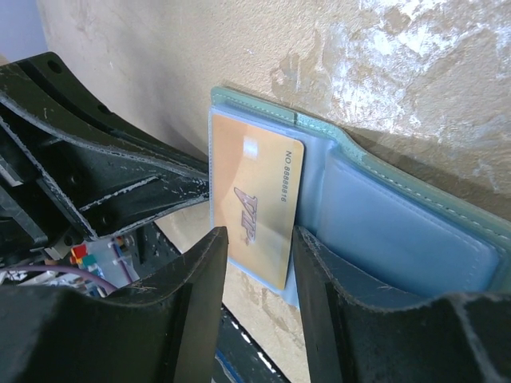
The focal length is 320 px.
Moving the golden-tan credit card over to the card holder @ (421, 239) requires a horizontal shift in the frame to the right.
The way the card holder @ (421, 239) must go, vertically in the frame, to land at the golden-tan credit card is up.
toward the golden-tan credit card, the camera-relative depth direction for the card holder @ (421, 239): farther
